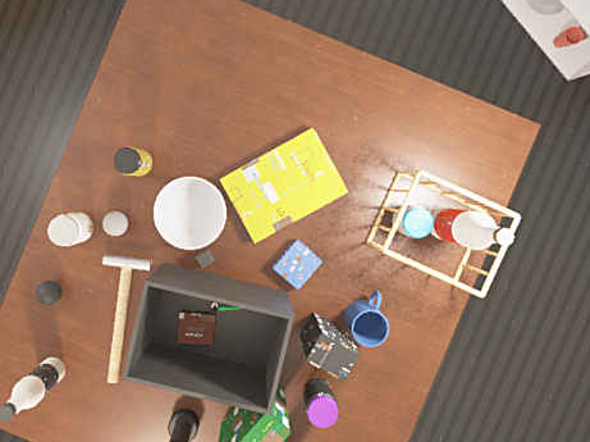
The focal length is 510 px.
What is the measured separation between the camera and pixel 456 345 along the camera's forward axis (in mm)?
2092

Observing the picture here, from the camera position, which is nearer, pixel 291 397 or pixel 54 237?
pixel 54 237

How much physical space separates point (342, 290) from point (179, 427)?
1.589ft

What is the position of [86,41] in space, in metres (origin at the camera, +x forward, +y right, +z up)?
(1.896, -0.814, 0.699)

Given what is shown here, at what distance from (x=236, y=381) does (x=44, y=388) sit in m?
0.41

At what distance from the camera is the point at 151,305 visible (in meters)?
1.09

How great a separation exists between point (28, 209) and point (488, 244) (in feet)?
5.52

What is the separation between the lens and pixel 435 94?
4.006 ft

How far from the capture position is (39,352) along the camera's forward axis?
1200mm

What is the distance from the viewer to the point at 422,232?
45.14 inches

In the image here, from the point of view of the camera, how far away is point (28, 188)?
6.312ft

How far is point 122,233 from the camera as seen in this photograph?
1.16m

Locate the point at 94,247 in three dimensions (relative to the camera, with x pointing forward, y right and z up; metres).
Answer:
(1.190, -0.479, -0.065)

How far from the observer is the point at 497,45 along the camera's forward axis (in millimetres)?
2014

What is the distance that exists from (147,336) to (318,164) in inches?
21.73

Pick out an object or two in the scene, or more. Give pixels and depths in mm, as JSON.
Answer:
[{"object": "jar", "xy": [71, 228], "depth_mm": 1084}, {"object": "hammer", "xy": [122, 305], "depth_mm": 1180}]

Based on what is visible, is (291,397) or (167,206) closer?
(167,206)
